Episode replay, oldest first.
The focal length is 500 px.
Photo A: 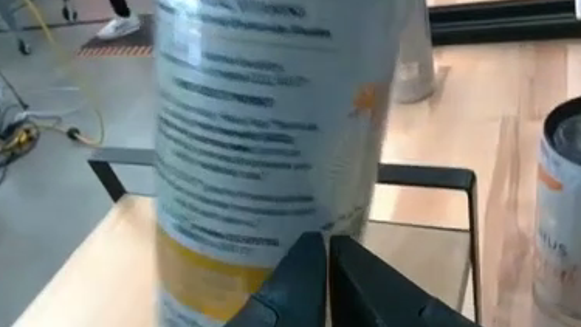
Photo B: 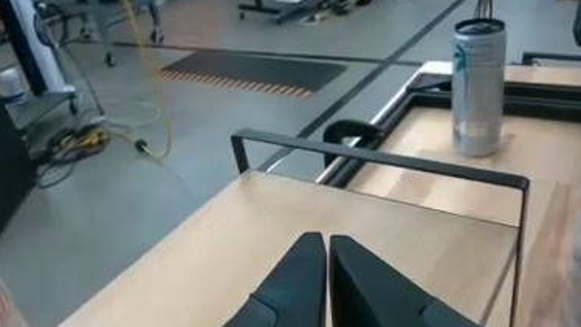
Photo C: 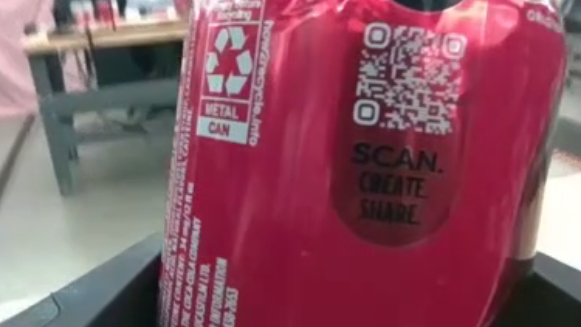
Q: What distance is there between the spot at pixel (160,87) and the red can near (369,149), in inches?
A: about 112.2 inches
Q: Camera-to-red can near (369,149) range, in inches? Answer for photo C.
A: about 2.5 inches
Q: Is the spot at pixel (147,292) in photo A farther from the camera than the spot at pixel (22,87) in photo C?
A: no
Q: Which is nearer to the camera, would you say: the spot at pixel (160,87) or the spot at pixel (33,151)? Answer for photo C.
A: the spot at pixel (160,87)
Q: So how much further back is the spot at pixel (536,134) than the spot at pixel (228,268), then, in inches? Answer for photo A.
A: about 13.4 inches
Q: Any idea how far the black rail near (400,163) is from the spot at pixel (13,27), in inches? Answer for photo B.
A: about 134.3 inches
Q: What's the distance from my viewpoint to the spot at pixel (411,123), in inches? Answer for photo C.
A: about 2.5 inches
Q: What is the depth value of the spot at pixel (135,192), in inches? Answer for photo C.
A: about 104.8 inches
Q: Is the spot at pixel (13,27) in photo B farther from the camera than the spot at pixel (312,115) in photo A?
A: yes
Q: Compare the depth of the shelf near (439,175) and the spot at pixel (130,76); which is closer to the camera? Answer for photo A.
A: the shelf near (439,175)
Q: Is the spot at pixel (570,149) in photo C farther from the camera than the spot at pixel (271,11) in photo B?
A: no
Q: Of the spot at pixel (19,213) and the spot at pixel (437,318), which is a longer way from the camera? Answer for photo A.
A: the spot at pixel (19,213)
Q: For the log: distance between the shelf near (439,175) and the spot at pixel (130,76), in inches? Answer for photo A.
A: about 115.3 inches
